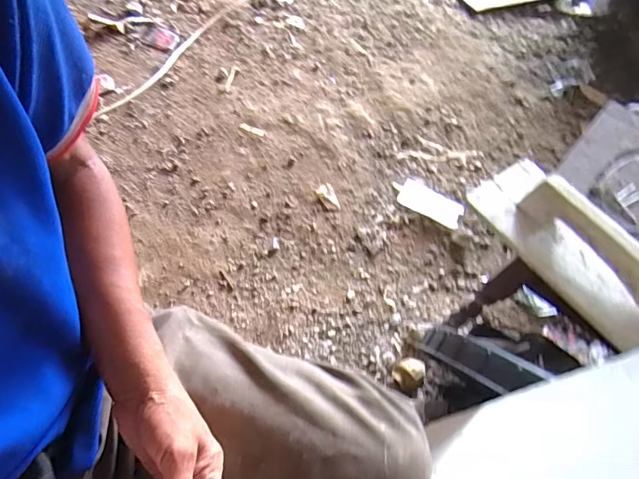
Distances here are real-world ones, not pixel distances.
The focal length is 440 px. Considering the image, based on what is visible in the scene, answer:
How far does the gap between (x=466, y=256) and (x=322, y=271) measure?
33.2 cm

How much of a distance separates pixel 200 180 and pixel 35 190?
739 millimetres

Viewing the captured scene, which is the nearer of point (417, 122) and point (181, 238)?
point (181, 238)

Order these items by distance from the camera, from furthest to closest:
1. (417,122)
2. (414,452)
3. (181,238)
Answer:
(417,122) > (181,238) > (414,452)

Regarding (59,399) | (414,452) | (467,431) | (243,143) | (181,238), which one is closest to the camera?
(59,399)

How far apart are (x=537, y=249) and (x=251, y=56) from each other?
925mm

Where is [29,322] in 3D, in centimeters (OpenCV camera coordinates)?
(-21.1, 6.1, 30.5)

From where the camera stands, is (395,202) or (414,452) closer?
(414,452)

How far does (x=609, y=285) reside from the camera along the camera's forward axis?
599mm

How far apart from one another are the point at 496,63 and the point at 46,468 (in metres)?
1.467

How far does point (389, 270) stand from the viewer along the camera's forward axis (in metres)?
0.970

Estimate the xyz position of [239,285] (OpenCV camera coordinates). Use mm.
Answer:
(-161, 91, 878)

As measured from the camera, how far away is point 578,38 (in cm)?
151.1

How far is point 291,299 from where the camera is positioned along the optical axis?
88.2cm

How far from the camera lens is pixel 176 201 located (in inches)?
37.69

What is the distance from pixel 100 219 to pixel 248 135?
71.7 cm

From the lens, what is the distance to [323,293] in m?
0.903

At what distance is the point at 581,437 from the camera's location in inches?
12.61

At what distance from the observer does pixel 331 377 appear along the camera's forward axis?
492 mm

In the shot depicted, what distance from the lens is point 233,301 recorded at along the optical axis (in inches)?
33.69

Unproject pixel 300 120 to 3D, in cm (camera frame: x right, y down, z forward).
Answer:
(-5.1, -30.3, 112.8)

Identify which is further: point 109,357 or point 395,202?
point 395,202

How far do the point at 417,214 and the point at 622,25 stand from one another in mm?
986
